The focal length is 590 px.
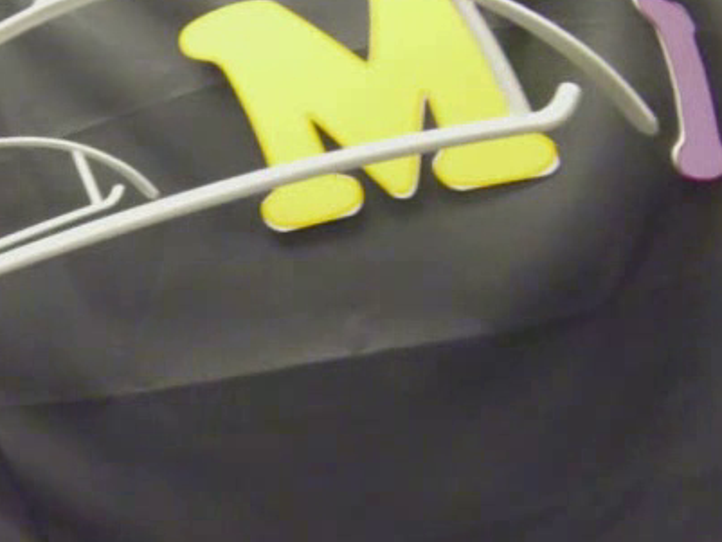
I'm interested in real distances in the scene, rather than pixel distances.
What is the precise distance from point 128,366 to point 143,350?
0.099ft

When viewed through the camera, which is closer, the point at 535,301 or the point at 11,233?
the point at 11,233

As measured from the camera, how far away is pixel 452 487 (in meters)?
0.83

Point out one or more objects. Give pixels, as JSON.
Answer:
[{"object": "hangers", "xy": [157, 103]}]

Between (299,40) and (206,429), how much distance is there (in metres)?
0.54

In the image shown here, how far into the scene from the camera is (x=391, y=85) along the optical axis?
0.62m

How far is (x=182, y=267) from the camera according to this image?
63.8cm

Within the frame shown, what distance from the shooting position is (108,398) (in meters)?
0.64

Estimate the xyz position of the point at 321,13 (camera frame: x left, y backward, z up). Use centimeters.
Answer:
(0.2, -59.3, 31.9)

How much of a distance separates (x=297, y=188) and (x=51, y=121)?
28.7 centimetres

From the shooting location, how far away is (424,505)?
0.82 metres

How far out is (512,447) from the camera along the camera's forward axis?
33.07 inches

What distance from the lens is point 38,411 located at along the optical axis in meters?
0.61

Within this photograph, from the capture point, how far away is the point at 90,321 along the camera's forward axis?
2.012 ft

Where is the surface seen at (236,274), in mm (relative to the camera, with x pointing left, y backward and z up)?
(143, -660, -6)

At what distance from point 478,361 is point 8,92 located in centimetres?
69.1
